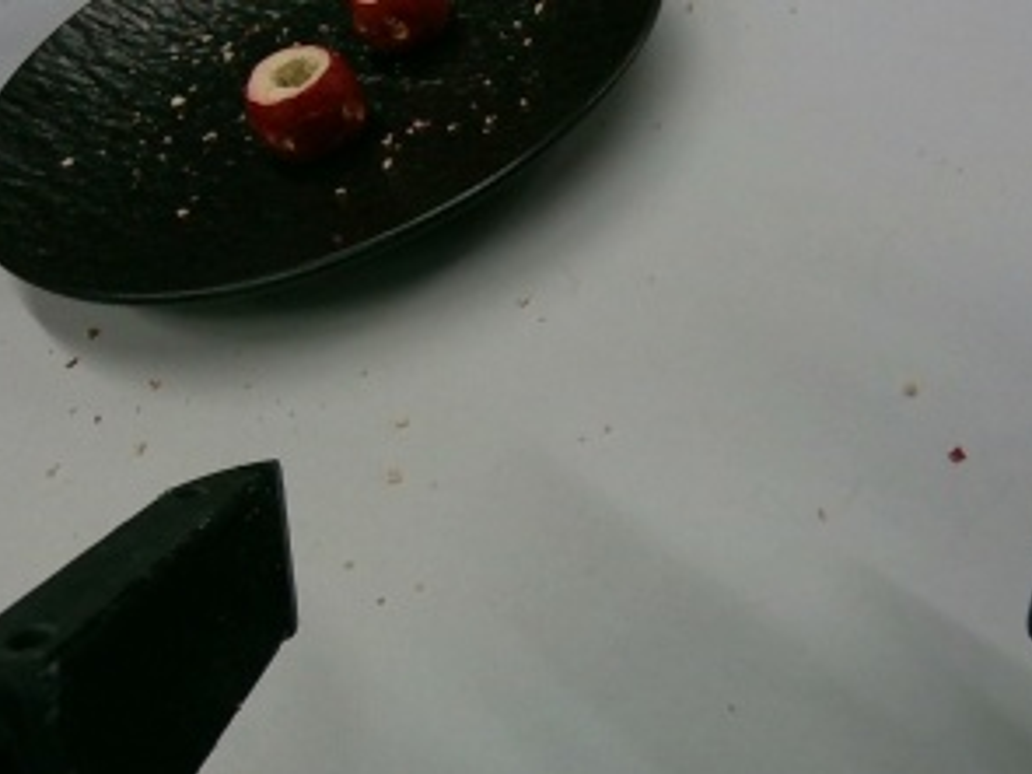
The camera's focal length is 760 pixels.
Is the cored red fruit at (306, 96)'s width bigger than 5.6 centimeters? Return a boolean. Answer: false
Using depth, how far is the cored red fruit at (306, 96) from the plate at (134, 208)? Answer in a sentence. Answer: I'd say 5.9 centimeters.
